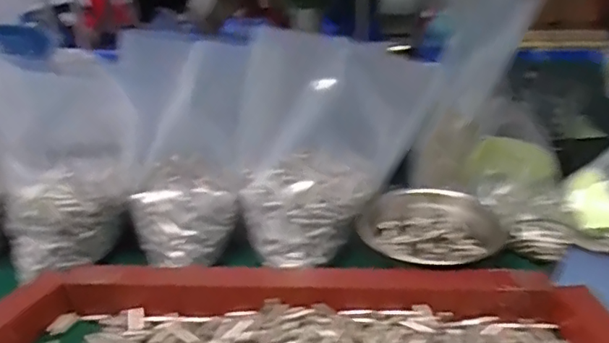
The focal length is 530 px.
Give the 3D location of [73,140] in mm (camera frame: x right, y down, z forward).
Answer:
(-224, -31, 517)

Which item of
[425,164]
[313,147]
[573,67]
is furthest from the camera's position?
[573,67]

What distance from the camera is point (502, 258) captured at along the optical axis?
0.518m

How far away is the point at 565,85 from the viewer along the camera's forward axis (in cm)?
61.1

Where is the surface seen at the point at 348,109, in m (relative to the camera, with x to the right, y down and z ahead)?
(0.040, -0.056, 0.481)

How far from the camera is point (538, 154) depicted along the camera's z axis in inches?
21.34

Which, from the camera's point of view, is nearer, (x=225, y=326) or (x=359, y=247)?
(x=225, y=326)

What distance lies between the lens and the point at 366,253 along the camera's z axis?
51.8 cm

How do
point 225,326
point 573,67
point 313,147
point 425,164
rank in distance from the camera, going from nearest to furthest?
point 225,326 → point 313,147 → point 425,164 → point 573,67

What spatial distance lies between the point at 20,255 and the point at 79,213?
74mm

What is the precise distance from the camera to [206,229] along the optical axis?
19.66 inches

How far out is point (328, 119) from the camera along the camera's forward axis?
0.478 meters

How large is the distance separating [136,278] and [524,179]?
1.265 ft

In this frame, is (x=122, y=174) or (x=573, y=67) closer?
(x=122, y=174)

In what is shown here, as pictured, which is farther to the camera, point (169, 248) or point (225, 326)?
point (169, 248)

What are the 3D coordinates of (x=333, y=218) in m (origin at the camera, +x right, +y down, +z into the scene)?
(0.026, 0.043, 0.482)

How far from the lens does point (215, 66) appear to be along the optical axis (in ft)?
1.693

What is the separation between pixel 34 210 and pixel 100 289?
0.102m

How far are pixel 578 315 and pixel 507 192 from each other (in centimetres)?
15.7

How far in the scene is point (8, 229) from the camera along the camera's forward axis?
51.1 centimetres

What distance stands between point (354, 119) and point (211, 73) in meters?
0.146

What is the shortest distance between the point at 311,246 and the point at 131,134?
0.667 ft

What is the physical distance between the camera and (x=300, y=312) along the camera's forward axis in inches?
17.06
